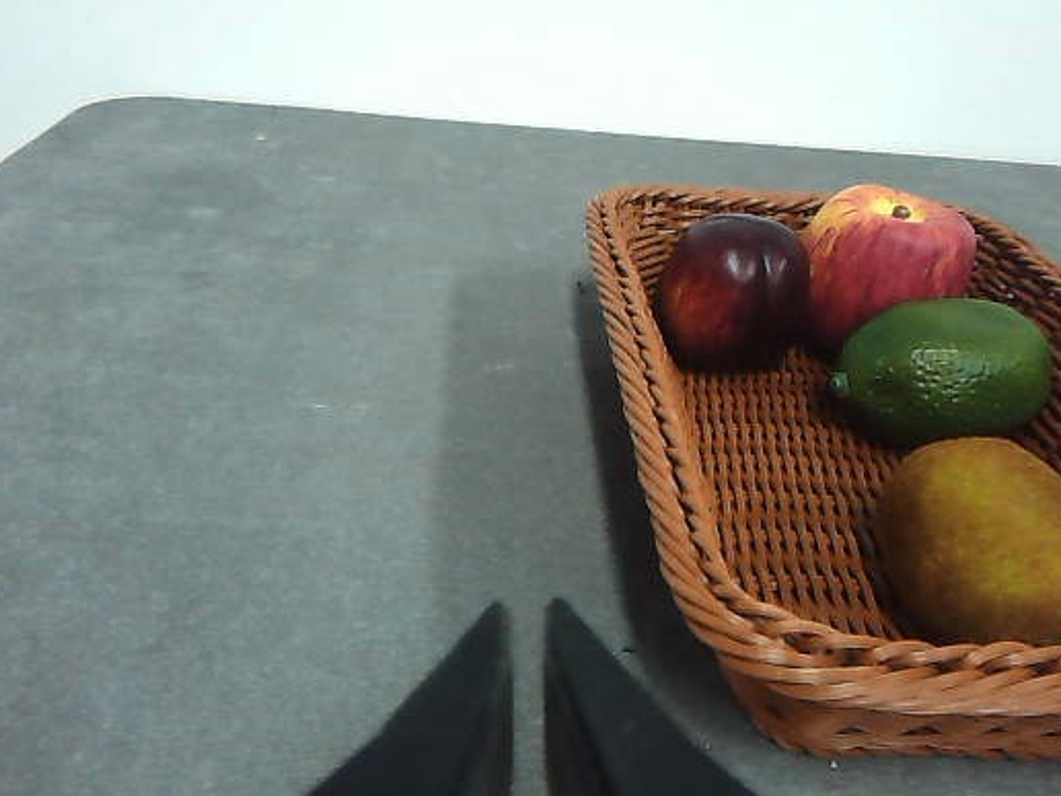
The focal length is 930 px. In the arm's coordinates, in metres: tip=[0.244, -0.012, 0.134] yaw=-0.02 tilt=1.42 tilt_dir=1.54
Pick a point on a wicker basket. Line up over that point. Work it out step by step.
Wicker basket: at (763, 484)
Where the gripper would land: below the picture
Offset right in the picture ≈ 0.088 m
Offset up in the picture ≈ 0.184 m
Picture right, in the arm's axes = (cos(yaw), sin(yaw)) = (cos(-0.02), sin(-0.02)) = (1.000, -0.020)
Picture up, in the arm's axes = (-sin(yaw), cos(yaw)) = (0.020, 1.000)
Move = offset right × picture right + offset up × picture up = 0.088 × (1.000, -0.020) + 0.184 × (0.020, 1.000) = (0.092, 0.182) m
Target = tip + move = (0.244, -0.012) + (0.092, 0.182) = (0.336, 0.170) m
Distance to move = √(0.092² + 0.182²) = 0.204 m
Lined up already (within 0.02 m)? 0.204 ≥ 0.02, so no
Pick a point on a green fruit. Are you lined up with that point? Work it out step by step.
Green fruit: at (950, 367)
Where the gripper would land: below the picture
Offset right in the picture ≈ 0.150 m
Offset up in the picture ≈ 0.202 m
Picture right, in the arm's axes = (cos(yaw), sin(yaw)) = (cos(-0.02), sin(-0.02)) = (1.000, -0.020)
Picture up, in the arm's axes = (-sin(yaw), cos(yaw)) = (0.020, 1.000)
Move = offset right × picture right + offset up × picture up = 0.150 × (1.000, -0.020) + 0.202 × (0.020, 1.000) = (0.154, 0.199) m
Target = tip + move = (0.244, -0.012) + (0.154, 0.199) = (0.398, 0.187) m
Distance to move = √(0.154² + 0.199²) = 0.252 m
Lined up (within 0.02 m)? 0.252 ≥ 0.02, so no
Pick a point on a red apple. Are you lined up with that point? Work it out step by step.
Red apple: at (730, 288)
Where the gripper would land: below the picture
Offset right in the picture ≈ 0.080 m
Offset up in the picture ≈ 0.249 m
Picture right, in the arm's axes = (cos(yaw), sin(yaw)) = (cos(-0.02), sin(-0.02)) = (1.000, -0.020)
Picture up, in the arm's axes = (-sin(yaw), cos(yaw)) = (0.020, 1.000)
Move = offset right × picture right + offset up × picture up = 0.080 × (1.000, -0.020) + 0.249 × (0.020, 1.000) = (0.085, 0.247) m
Target = tip + move = (0.244, -0.012) + (0.085, 0.247) = (0.329, 0.235) m
Distance to move = √(0.085² + 0.247²) = 0.261 m
Lined up (within 0.02 m)? 0.261 ≥ 0.02, so no
